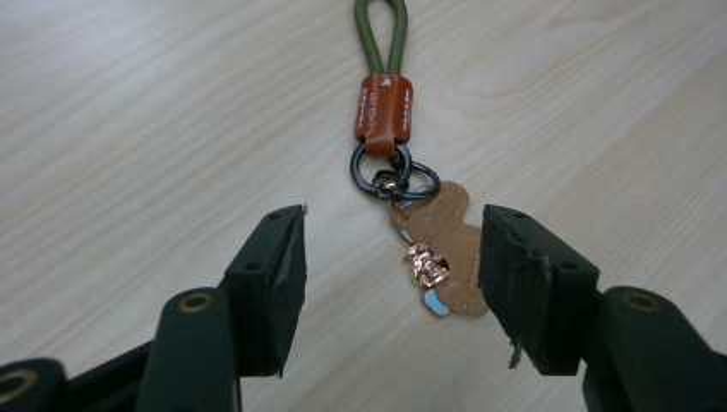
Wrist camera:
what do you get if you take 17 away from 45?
45 minus 17 is 28.
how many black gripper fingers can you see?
two
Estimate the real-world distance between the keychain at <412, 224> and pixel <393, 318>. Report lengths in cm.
3.9 cm.
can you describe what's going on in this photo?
a keychain is lying on a pale wood-grain surface, with a green cord loop, a reddish-brown leather sleeve, dark metal rings and a tan leather piece with a shiny rose-gold charm. two dark gripper fingers reach in from the left and right, on either side of the lower part.
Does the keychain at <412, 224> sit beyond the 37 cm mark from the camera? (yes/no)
No.
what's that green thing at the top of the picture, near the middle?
a loop of cord
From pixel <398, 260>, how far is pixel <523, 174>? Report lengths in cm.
7.2 cm.
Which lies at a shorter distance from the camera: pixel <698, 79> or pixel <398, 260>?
Pixel <398, 260>.
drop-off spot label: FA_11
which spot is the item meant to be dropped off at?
it's meant to go to spot FA_11.
